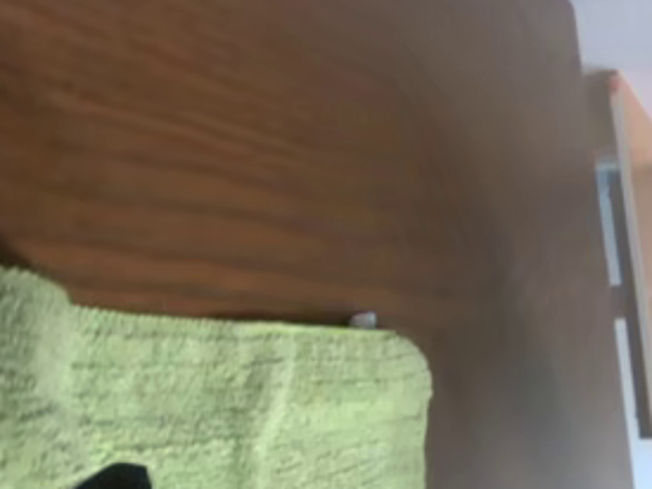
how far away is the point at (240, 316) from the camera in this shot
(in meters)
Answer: about 0.262 meters
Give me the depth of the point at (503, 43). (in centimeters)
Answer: about 63.7 centimeters
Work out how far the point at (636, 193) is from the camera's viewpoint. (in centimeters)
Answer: about 131.3 centimeters
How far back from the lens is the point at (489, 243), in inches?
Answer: about 20.8 inches
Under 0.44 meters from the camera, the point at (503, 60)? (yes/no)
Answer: no
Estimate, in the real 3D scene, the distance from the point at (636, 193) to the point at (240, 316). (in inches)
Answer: about 47.4 inches
